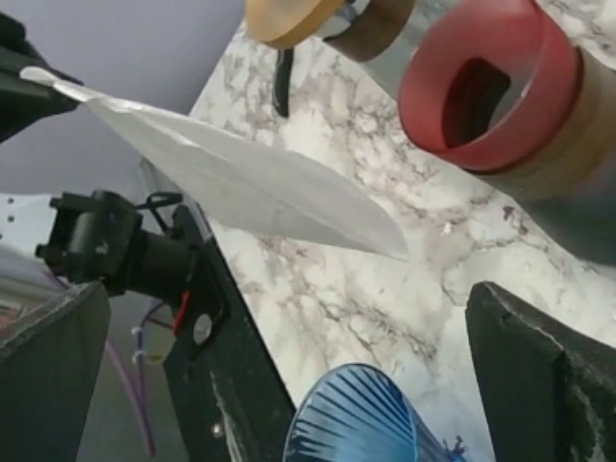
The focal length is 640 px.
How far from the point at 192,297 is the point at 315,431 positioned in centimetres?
32.3

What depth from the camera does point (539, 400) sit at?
0.102m

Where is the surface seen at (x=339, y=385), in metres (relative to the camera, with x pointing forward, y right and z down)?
(0.341, 0.017, 0.081)

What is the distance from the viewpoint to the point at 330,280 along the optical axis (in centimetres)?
49.4

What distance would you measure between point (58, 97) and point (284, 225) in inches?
3.84

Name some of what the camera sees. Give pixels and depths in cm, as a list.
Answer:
- filter (238,174): 19.5 cm

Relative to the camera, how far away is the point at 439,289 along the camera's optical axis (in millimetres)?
405

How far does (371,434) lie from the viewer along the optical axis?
0.353 metres

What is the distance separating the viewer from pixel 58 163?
0.867 m

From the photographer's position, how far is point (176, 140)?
0.196 metres

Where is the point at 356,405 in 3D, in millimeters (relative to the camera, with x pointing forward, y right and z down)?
(344, 26, 93)

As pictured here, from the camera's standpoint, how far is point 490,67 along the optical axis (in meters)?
0.301

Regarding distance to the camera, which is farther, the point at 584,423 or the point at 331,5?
the point at 331,5

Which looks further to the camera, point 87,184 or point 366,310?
point 87,184

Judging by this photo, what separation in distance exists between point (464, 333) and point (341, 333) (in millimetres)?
110

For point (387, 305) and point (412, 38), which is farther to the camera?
point (387, 305)

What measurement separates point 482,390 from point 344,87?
0.453m

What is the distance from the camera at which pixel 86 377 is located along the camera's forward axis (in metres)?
0.136
